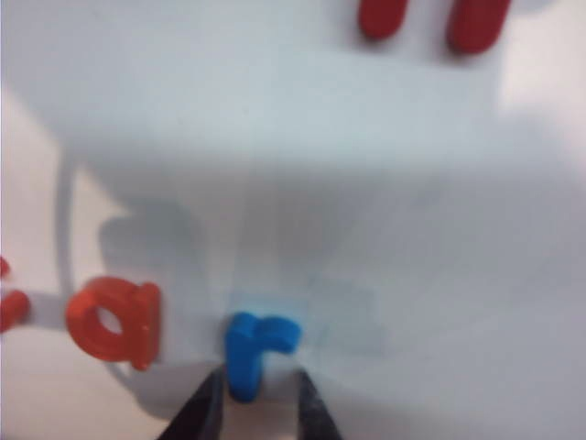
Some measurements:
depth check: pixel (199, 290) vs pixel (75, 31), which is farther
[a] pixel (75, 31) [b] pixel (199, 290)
b
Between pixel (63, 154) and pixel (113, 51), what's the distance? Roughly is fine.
1 inch.
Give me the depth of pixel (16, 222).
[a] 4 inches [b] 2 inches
a
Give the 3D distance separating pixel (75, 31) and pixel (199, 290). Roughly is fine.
2 inches.
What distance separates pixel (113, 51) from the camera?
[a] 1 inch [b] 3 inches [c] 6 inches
b
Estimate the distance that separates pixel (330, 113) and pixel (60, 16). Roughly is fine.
2 inches.
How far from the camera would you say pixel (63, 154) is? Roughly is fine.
3 inches.
